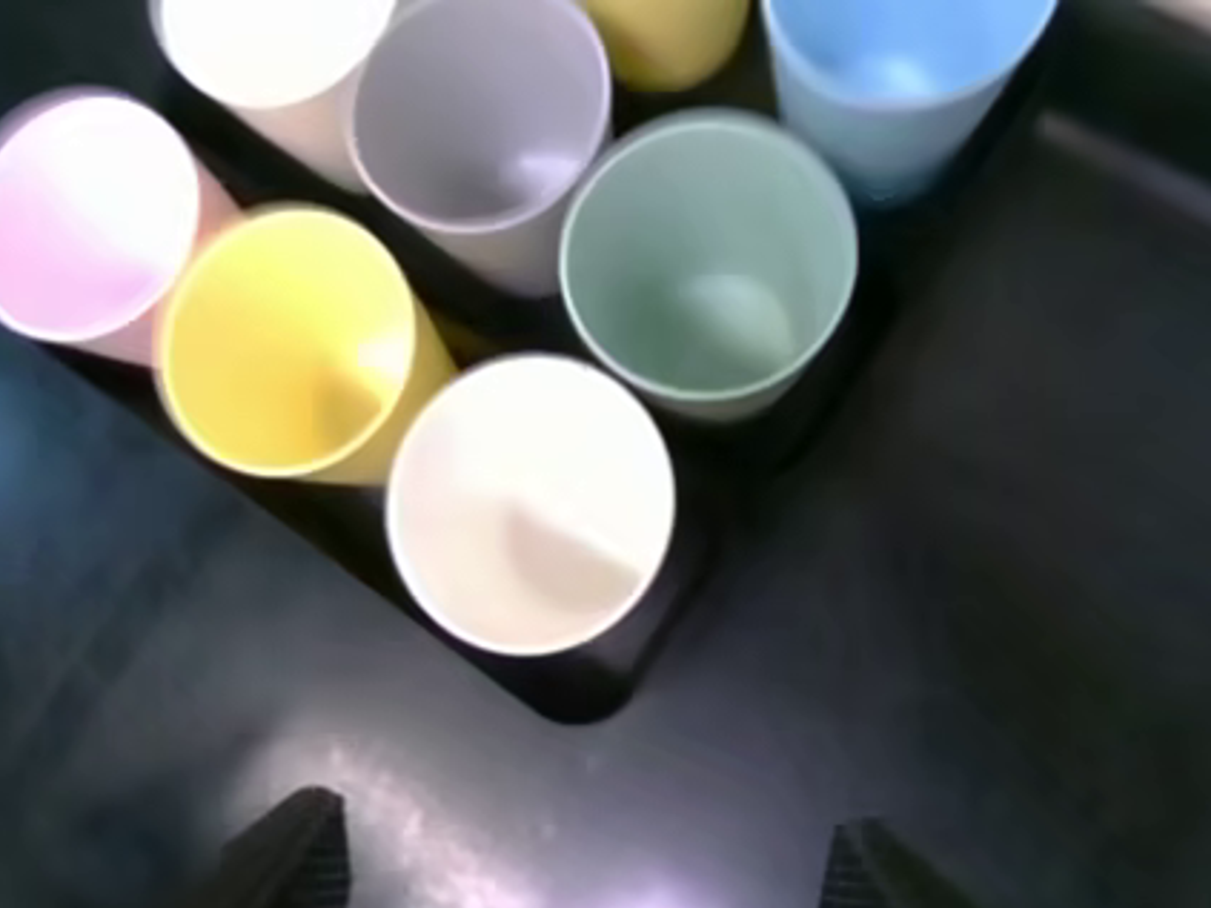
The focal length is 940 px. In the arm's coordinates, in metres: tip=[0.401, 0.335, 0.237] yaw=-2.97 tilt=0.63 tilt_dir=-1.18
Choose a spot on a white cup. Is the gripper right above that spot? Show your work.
White cup: at (533, 476)
Where the gripper would land: (689, 703)
Error right in the picture ≈ -0.040 m
Error up in the picture ≈ 0.066 m
Picture right, in the arm's axes = (cos(yaw), sin(yaw)) = (cos(-2.97), sin(-2.97)) = (-0.985, -0.171)
Picture up, in the arm's axes = (-sin(yaw), cos(yaw)) = (0.171, -0.985)
Move = error right × picture right + error up × picture up = -0.040 × (-0.985, -0.171) + 0.066 × (0.171, -0.985) = (0.051, -0.058) m
Goal = tip + move = (0.401, 0.335) + (0.051, -0.058) = (0.452, 0.277) m
Distance to move = √(0.051² + (-0.058)²) = 0.077 m
Lined up (within 0.02 m)? 0.077 ≥ 0.02, so no
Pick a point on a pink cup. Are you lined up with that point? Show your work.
Pink cup: at (93, 204)
Where the gripper would land: (689, 703)
Error right in the picture ≈ -0.185 m
Error up in the picture ≈ 0.153 m
Picture right, in the arm's axes = (cos(yaw), sin(yaw)) = (cos(-2.97), sin(-2.97)) = (-0.985, -0.171)
Picture up, in the arm's axes = (-sin(yaw), cos(yaw)) = (0.171, -0.985)
Move = error right × picture right + error up × picture up = -0.185 × (-0.985, -0.171) + 0.153 × (0.171, -0.985) = (0.208, -0.119) m
Goal = tip + move = (0.401, 0.335) + (0.208, -0.119) = (0.609, 0.216) m
Distance to move = √(0.208² + (-0.119)²) = 0.240 m
Lined up (within 0.02 m)? 0.240 ≥ 0.02, so no
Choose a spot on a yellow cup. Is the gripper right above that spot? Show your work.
Yellow cup: at (304, 362)
Where the gripper would land: (689, 703)
Error right in the picture ≈ -0.123 m
Error up in the picture ≈ 0.108 m
Picture right, in the arm's axes = (cos(yaw), sin(yaw)) = (cos(-2.97), sin(-2.97)) = (-0.985, -0.171)
Picture up, in the arm's axes = (-sin(yaw), cos(yaw)) = (0.171, -0.985)
Move = error right × picture right + error up × picture up = -0.123 × (-0.985, -0.171) + 0.108 × (0.171, -0.985) = (0.140, -0.085) m
Goal = tip + move = (0.401, 0.335) + (0.140, -0.085) = (0.541, 0.250) m
Distance to move = √(0.140² + (-0.085)²) = 0.164 m
Lined up (within 0.02 m)? 0.164 ≥ 0.02, so no
